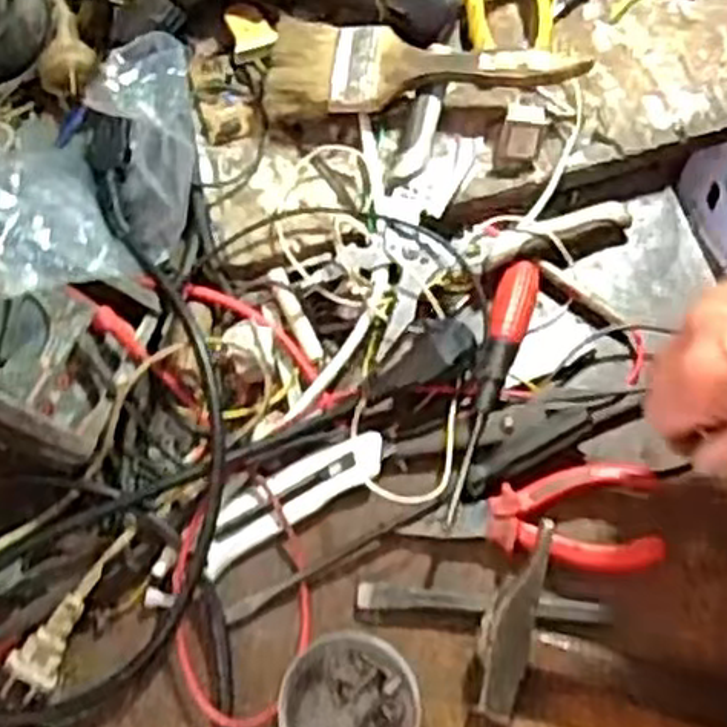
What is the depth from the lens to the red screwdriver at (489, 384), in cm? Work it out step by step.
Opposite edges: (538, 264), (446, 523)
Actual size parallel to the image plane ≈ 15.5 cm
Apparent size = √((538 - 446)² + (523 - 264)²) = 275 px
Focal length ≈ 1010 px
Distance from the camera = focal length × actual size / apparent size = 1010 × 15.5 / 275 = 56.9 cm
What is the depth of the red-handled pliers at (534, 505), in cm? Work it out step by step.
Opposite edges: (405, 534), (657, 536)
Actual size parallel to the image plane ≈ 13.4 cm
Apparent size = √((657 - 405)² + (536 - 534)²) = 252 px
Distance from the camera = focal length × actual size / apparent size = 1010 × 13.4 / 252 = 53.7 cm
